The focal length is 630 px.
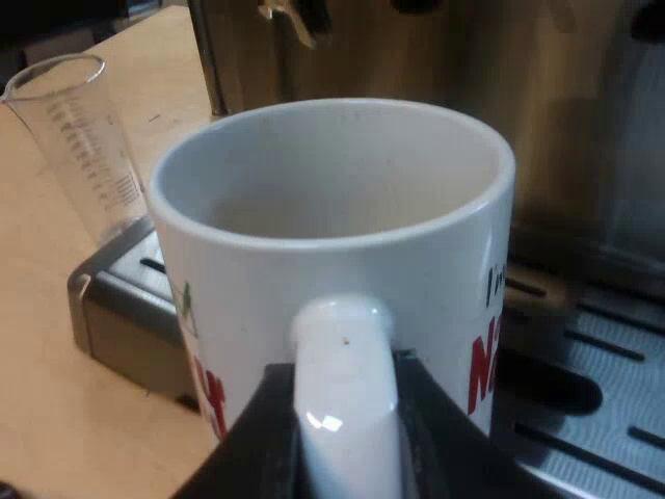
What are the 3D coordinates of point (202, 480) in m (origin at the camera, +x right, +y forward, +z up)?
(-0.016, 0.074, -0.025)

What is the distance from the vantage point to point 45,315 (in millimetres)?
370

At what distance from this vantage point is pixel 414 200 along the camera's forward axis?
6.77 inches

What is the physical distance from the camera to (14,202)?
46.6cm

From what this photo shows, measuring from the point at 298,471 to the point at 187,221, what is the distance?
0.176 ft

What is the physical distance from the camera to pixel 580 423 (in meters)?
0.215

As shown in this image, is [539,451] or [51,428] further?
[51,428]

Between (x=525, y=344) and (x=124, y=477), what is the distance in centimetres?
18.3

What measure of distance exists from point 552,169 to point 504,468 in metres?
0.206

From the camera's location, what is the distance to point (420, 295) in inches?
4.66

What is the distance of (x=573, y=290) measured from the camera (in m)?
0.261

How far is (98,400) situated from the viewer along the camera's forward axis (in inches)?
12.53

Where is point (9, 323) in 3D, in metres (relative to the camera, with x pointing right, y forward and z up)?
(-0.191, 0.368, -0.036)

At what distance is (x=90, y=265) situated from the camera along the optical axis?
31.0 cm

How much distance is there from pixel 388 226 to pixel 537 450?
0.306ft

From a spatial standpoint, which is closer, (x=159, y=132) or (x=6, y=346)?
(x=6, y=346)

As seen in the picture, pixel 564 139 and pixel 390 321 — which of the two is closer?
pixel 390 321
